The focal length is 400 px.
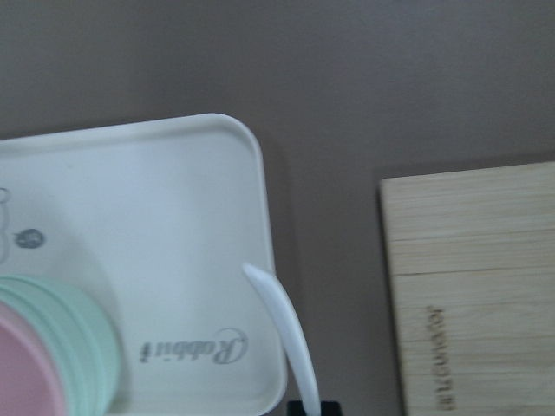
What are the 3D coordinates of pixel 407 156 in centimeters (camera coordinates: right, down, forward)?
(8.9, -3.5, 27.8)

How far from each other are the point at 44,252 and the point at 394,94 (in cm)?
29.3

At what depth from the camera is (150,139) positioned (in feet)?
0.98

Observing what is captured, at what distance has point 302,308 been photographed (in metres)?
0.30

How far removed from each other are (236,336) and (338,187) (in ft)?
0.43

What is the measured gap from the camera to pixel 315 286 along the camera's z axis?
293 mm

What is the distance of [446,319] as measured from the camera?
264 mm

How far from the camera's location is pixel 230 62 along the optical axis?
0.29m

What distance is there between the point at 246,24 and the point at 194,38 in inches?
1.56

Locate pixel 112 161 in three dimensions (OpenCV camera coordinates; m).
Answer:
(-0.127, -0.034, 0.305)

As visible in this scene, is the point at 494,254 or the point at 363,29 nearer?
the point at 494,254

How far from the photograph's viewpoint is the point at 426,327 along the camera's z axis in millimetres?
266

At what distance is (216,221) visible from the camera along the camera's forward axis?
29.3 centimetres

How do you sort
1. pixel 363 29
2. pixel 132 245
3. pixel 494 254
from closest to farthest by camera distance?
pixel 494 254, pixel 363 29, pixel 132 245

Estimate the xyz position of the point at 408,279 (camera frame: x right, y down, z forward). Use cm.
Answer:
(8.7, 4.9, 26.7)

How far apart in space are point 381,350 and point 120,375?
201 mm

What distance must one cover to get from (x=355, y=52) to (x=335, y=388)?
0.794 feet

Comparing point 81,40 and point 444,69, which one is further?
point 81,40

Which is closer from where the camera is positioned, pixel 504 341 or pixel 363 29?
pixel 504 341

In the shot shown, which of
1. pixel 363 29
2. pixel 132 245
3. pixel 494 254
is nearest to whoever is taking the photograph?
pixel 494 254

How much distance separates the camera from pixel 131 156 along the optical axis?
0.30m

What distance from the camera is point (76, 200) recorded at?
312mm

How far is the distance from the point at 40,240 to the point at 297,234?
20.5cm
